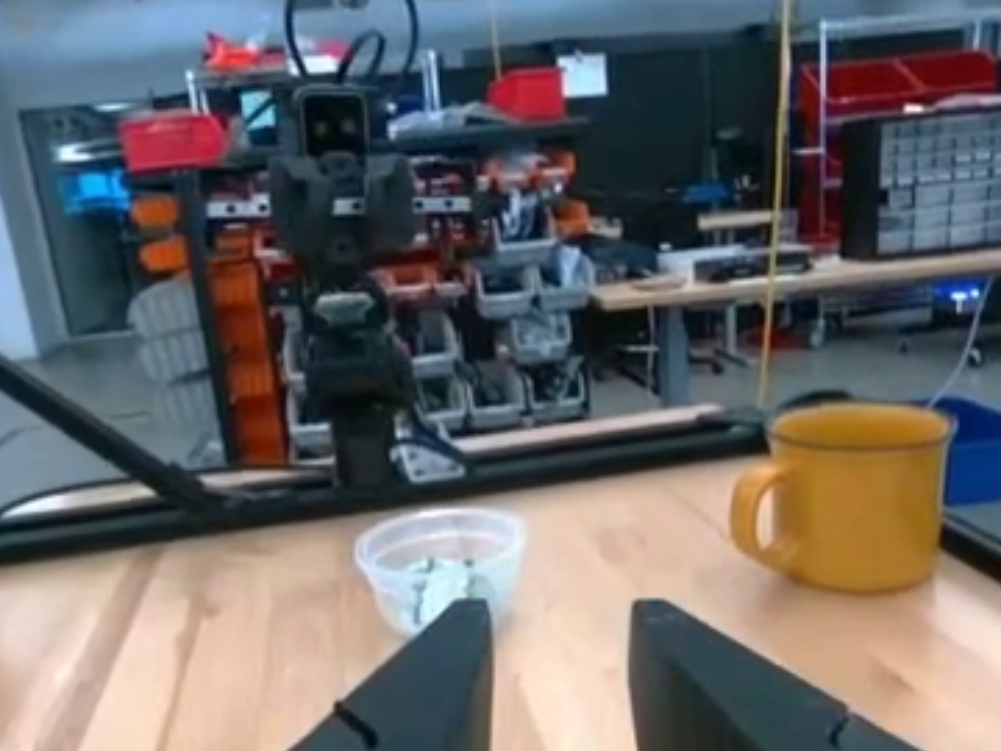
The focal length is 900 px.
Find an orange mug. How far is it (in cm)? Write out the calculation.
Position in the image: (855, 490)
Edges: (735, 482), (943, 506)
Size in the image = sqrt((943 - 735)**2 + (506 - 482)**2) = 209 px
Actual size ~ 12.2 cm
Distance from the camera = focal length * actual size / size in the image = 900 * 12.2 / 209 = 52.5 cm
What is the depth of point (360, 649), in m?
0.54
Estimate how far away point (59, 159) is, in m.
4.98
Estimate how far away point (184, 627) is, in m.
0.59
